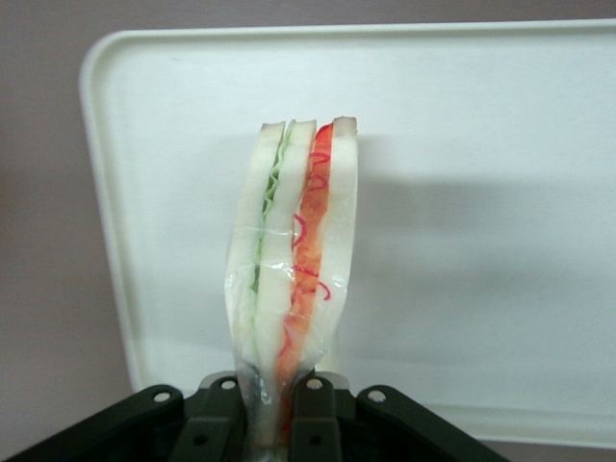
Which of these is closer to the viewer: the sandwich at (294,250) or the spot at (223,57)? The sandwich at (294,250).
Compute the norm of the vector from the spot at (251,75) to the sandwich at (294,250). Roughly 12.7cm.
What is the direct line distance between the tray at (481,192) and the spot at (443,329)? Roughly 9.5cm.
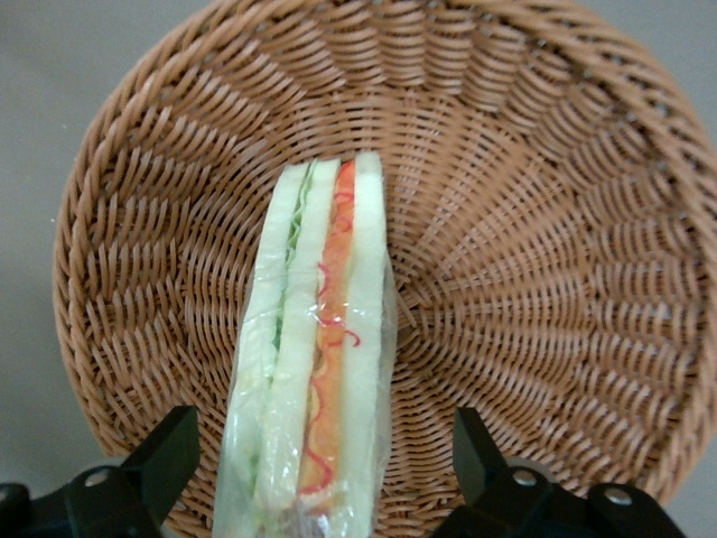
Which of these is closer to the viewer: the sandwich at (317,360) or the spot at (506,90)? The sandwich at (317,360).
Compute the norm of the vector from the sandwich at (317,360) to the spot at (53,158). Roughly 20.3cm.
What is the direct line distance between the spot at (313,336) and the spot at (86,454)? Roughly 23.2cm.
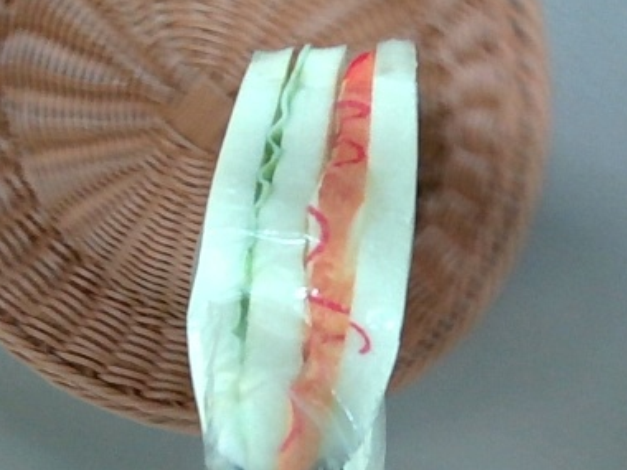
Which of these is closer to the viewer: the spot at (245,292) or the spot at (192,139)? The spot at (245,292).
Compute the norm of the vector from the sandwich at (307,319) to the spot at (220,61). Roughly 19.1cm.
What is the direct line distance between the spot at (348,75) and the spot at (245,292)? Roughly 6.8cm.
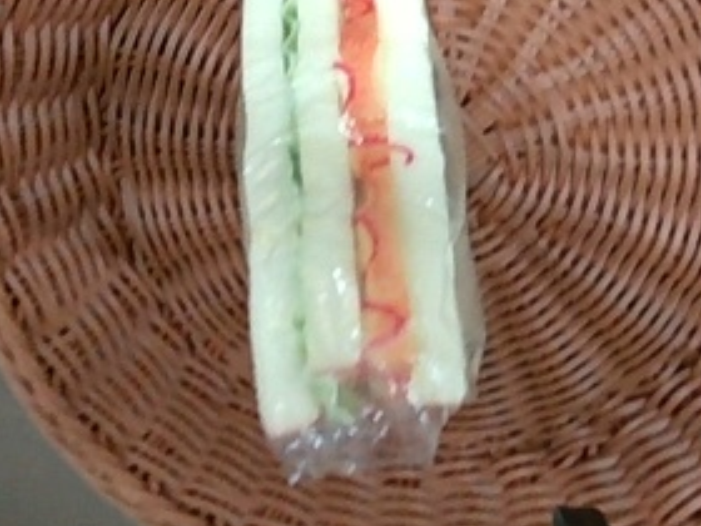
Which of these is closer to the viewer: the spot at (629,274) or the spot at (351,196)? The spot at (351,196).
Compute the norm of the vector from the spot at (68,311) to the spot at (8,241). Roughly 3.1cm.
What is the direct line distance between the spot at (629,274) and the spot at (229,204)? Roughly 13.2cm.
